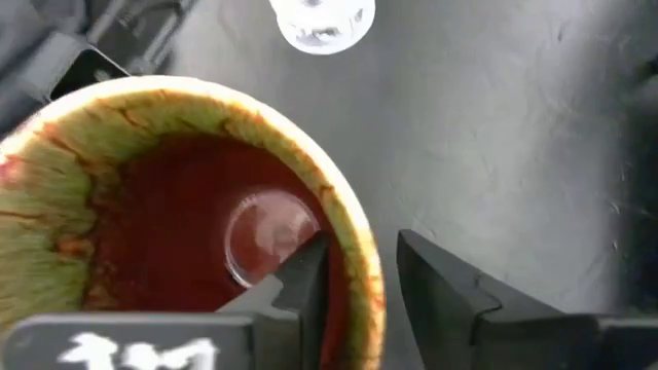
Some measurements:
Estimate the camera's range to the spot at pixel (252, 296). 6.3 cm
The spot at pixel (574, 64) is further than the spot at pixel (600, 303) by how much? 3.7 cm
Could you estimate how far the spot at pixel (153, 50) is from the camera? 24.8 cm
Q: distance between the spot at pixel (574, 64) and the spot at pixel (149, 248)? 24.7 cm
Depth-wise, which is further back, the spot at pixel (597, 57) or the spot at pixel (149, 248)? the spot at pixel (597, 57)
Along the viewing direction, how far away is the spot at pixel (550, 138)? 18.7 cm
Please compute the straight-line distance between the spot at pixel (600, 303) and the spot at pixel (597, 57). 14.1 cm
